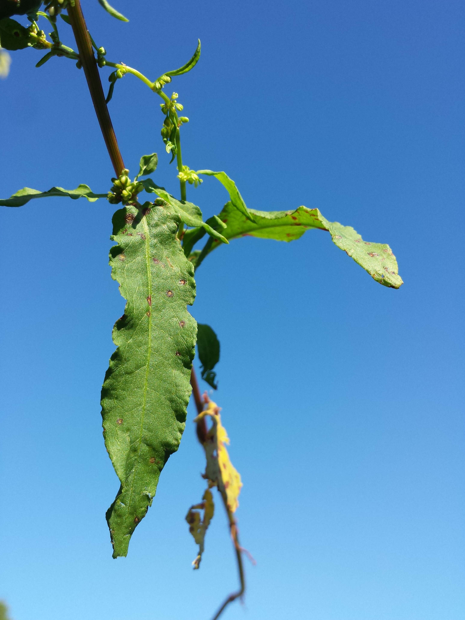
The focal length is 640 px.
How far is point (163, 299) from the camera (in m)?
0.163
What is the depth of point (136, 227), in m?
0.169
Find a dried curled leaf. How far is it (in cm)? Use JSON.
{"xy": [220, 459], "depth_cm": 22.3}
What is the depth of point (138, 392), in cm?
15.6
